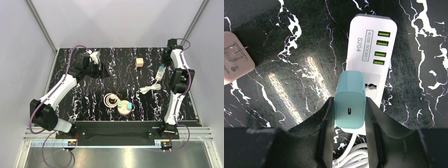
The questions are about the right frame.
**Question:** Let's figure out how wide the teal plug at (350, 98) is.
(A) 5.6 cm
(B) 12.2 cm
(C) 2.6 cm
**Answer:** C

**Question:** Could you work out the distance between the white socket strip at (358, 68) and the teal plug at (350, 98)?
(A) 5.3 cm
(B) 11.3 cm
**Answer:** A

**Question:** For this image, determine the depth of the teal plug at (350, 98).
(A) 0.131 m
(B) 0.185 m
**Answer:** A

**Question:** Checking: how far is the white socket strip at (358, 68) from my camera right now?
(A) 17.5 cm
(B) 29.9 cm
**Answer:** A

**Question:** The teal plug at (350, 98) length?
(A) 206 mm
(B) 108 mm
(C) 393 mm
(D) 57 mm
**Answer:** D

